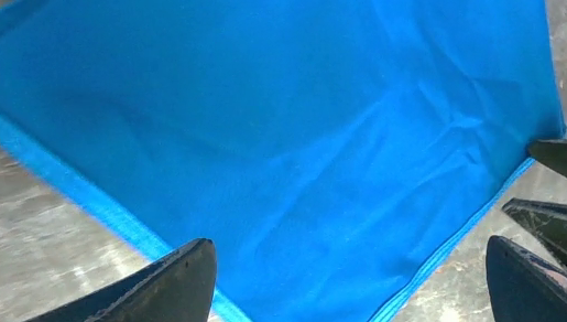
The surface at (312, 31) is how far from the camera, in centimetres? Answer in JSON. -> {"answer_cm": 20.1}
Need the farther of the surface at (401, 126) and the surface at (150, 39) from the camera. Answer in JSON. -> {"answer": "surface at (401, 126)"}
Could you figure out which of the surface at (522, 58) and the surface at (233, 154) is farther away? Answer in JSON. -> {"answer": "surface at (522, 58)"}
I need to know: is the surface at (506, 117) nearer the camera than the surface at (71, 105) is? Answer in JSON. -> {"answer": false}
What is the true 3D distance from the surface at (312, 31) to the surface at (233, 154), in centimetres? Answer in JSON. -> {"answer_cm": 6.1}
how far away is the surface at (71, 105) from the surface at (401, 126)
I need it in centimetres. Answer in JSON. -> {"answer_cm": 14.9}
